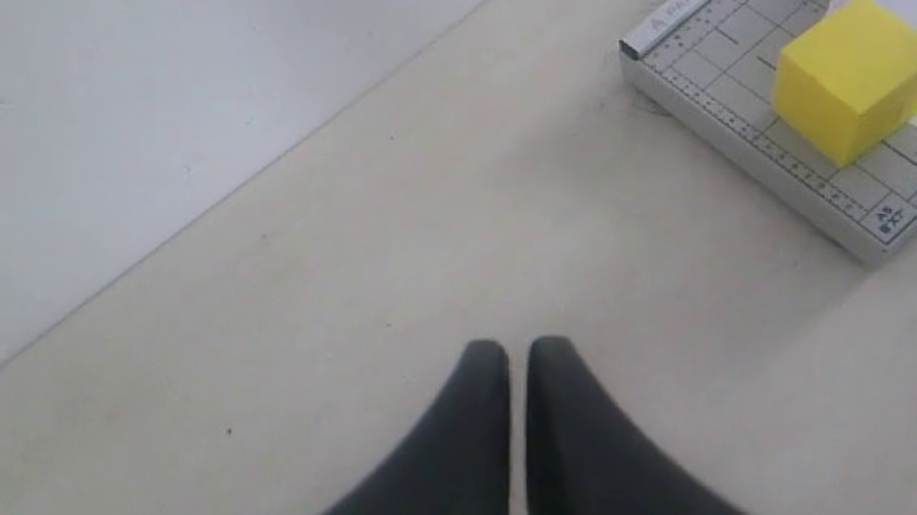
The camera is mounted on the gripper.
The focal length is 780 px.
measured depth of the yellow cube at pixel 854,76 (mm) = 435
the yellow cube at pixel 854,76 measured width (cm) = 8.2
